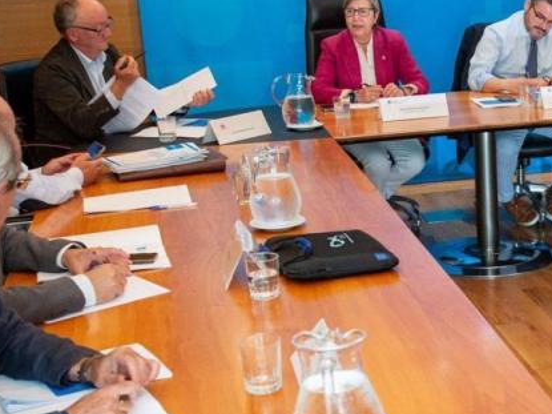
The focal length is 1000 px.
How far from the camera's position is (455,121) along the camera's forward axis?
3955 mm

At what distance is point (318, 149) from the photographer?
358 centimetres

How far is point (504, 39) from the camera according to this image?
4.74 m

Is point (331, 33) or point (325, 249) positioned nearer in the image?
point (325, 249)

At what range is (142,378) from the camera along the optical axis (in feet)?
5.53

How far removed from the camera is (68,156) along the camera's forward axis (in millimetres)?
3383

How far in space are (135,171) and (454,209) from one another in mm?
2593

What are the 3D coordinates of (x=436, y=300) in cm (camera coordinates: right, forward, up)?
(32, 199, -19)

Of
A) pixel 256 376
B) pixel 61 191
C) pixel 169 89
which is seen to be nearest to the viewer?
pixel 256 376

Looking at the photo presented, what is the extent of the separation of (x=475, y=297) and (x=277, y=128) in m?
1.07

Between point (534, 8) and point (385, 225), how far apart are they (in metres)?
2.37

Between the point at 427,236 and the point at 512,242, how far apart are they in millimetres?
485

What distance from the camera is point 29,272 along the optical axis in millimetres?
2413

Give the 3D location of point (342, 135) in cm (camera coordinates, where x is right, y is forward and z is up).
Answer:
(26, 384, 28)

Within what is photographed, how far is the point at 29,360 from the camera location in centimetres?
179

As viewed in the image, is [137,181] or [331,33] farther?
[331,33]

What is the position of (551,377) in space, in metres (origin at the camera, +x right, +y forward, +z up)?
(0.92, 3.28, -0.58)

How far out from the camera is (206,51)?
561 cm

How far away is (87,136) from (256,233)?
1.64m

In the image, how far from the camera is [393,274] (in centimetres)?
217

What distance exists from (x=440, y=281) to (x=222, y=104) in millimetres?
3773

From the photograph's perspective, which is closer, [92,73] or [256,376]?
[256,376]

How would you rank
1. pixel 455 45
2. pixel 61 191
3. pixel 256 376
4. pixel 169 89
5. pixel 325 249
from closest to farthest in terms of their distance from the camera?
pixel 256 376, pixel 325 249, pixel 61 191, pixel 169 89, pixel 455 45
